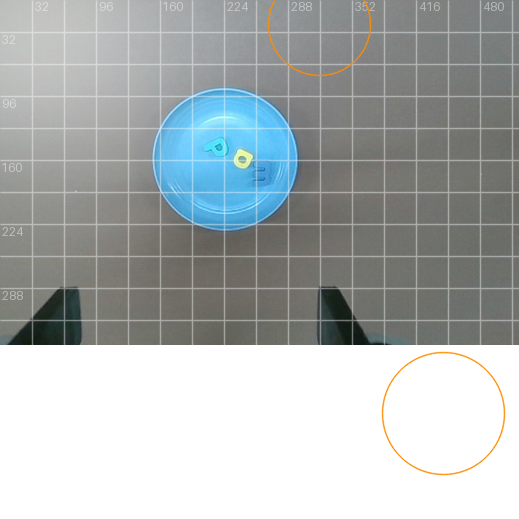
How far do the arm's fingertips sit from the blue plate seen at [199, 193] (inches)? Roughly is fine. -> Approximately 16 inches.
